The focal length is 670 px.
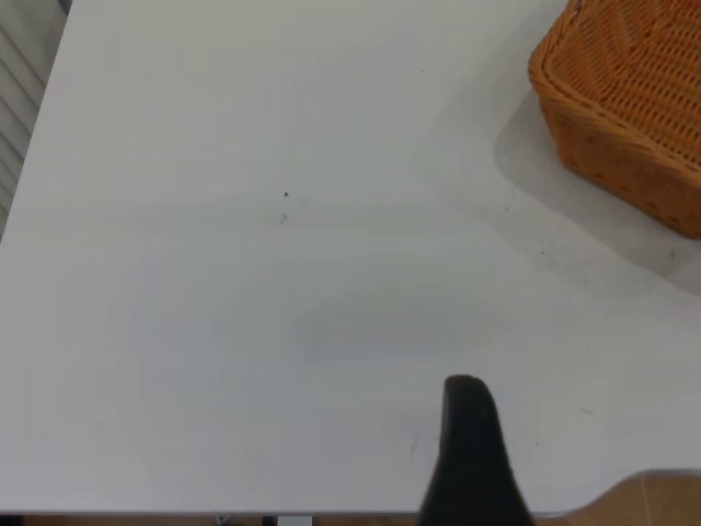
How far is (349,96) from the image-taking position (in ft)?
1.83

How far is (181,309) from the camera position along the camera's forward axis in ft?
1.57

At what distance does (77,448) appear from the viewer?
0.44m

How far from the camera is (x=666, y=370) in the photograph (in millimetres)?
439

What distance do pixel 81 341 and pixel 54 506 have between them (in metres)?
0.11

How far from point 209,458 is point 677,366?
308 mm

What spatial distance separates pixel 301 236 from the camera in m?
0.50

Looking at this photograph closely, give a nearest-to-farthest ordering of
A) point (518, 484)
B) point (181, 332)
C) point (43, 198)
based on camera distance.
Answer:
point (518, 484), point (181, 332), point (43, 198)

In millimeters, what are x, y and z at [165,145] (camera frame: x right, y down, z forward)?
(-155, -102, 545)

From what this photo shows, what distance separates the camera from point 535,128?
53.3cm

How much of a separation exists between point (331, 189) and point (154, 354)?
17.8 cm

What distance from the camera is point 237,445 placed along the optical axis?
1.423 feet

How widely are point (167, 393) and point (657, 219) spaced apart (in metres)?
0.36

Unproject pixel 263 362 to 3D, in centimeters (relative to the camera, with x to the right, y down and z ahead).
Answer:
(-6.5, 6.2, 45.8)

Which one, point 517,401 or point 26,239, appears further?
point 26,239

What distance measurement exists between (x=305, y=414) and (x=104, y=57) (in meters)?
0.37

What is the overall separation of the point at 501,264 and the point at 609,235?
82 mm

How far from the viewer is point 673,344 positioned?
447 mm

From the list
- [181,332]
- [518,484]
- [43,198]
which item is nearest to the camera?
[518,484]

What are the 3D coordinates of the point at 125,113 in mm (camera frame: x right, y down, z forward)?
(-193, -131, 562)

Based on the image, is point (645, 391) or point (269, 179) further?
point (269, 179)

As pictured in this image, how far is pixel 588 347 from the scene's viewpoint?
450mm

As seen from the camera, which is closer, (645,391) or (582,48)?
(645,391)
